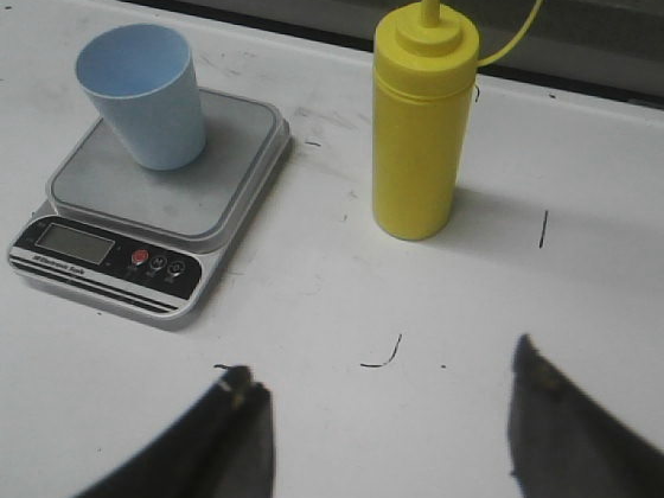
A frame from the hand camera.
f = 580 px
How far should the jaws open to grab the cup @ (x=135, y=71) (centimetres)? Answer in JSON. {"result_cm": 6.9}
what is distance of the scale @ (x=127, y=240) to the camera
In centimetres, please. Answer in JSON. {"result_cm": 42.6}
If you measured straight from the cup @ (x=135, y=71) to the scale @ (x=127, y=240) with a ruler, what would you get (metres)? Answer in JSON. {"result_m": 0.120}
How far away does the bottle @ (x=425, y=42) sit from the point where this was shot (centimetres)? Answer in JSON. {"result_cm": 32.0}
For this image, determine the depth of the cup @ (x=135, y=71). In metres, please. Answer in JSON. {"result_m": 0.419}
